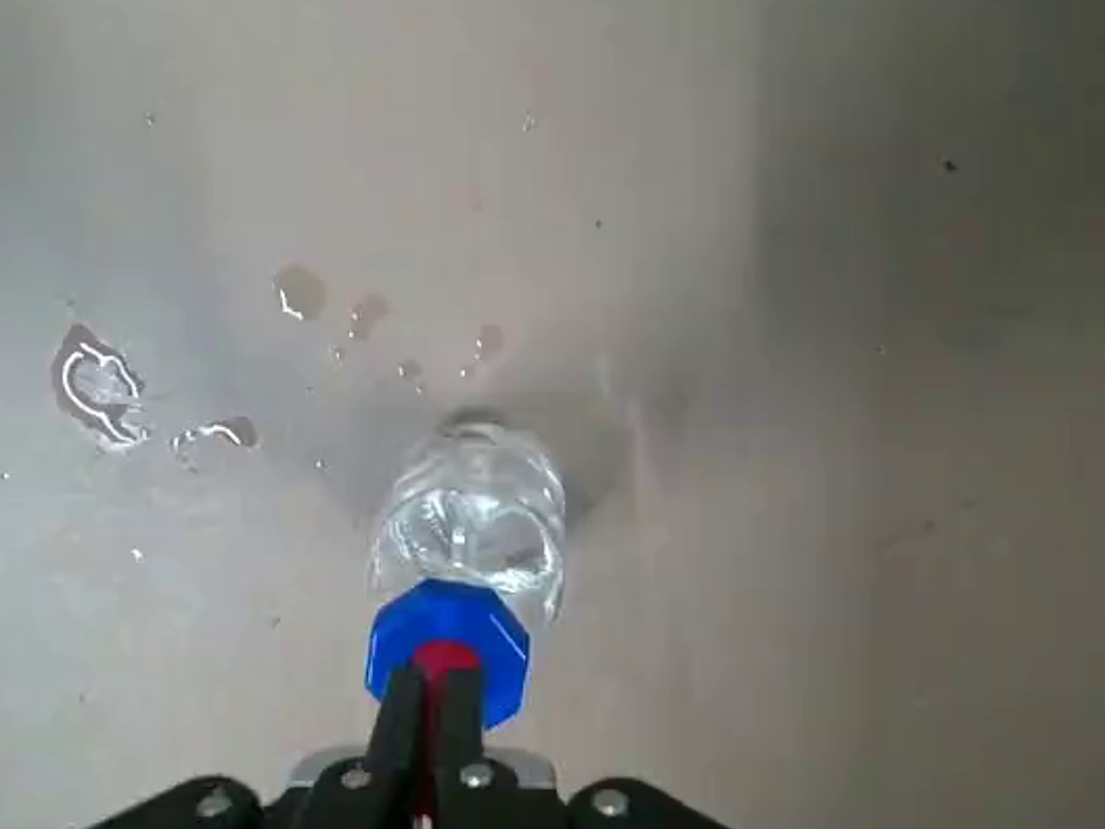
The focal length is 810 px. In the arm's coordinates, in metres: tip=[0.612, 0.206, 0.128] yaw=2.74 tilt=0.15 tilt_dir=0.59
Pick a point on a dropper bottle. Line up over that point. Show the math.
Dropper bottle: at (463, 545)
Where the gripper would land: (468, 587)
Offset right in the image ≈ -0.002 m
Offset up in the image ≈ 0.009 m
Image right, in the arm's axes = (cos(yaw), sin(yaw)) = (cos(2.74), sin(2.74)) = (-0.920, 0.391)
Image up, in the arm's axes = (-sin(yaw), cos(yaw)) = (-0.391, -0.920)
Move = offset right * image right + offset up * image up = -0.002 * (-0.920, 0.391) + 0.009 * (-0.391, -0.920) = (-0.002, -0.009) m
New position = tip + move = (0.612, 0.206) + (-0.002, -0.009) = (0.610, 0.197) m
Distance to move = sqrt((-0.002)^2 + (-0.009)^2) = 0.009 m
Lined up to begin with (within 0.02 m)? 0.009 < 0.02, so yes
